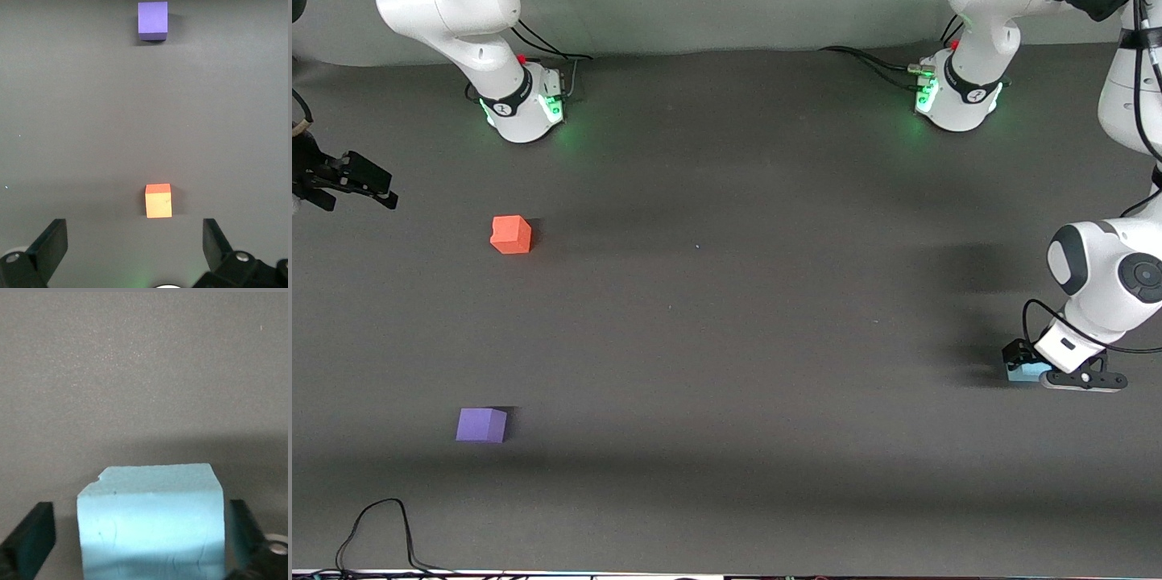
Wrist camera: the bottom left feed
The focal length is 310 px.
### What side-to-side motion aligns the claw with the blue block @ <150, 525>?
0.6 cm right.

